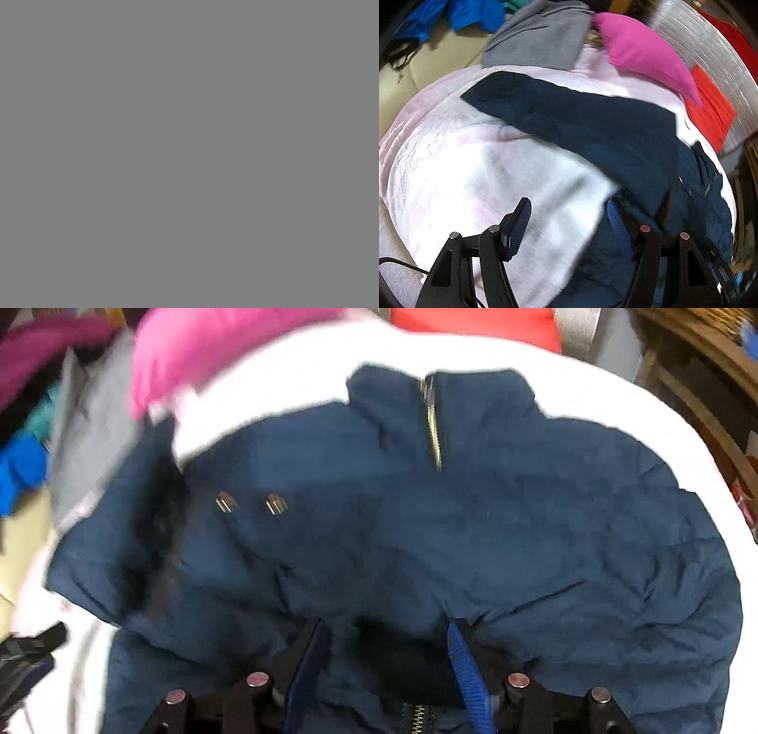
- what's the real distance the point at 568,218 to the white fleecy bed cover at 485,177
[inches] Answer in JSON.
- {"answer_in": 4.1}
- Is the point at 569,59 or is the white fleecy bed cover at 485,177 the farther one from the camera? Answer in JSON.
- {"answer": "point at 569,59"}
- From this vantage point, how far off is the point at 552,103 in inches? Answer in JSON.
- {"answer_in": 7.2}
